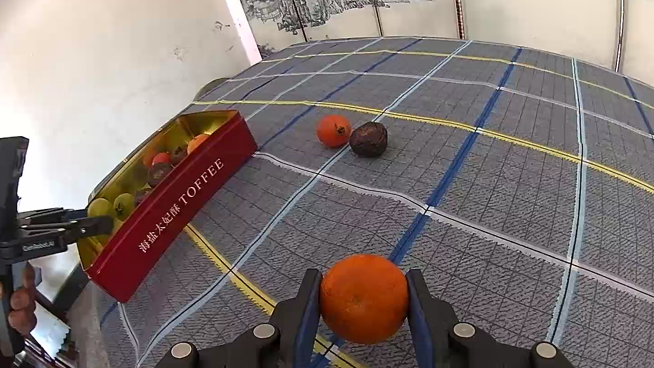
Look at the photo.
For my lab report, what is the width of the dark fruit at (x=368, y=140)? About 3.2 centimeters, judging by the image.
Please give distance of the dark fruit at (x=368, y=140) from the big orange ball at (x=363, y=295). 15.7 centimeters
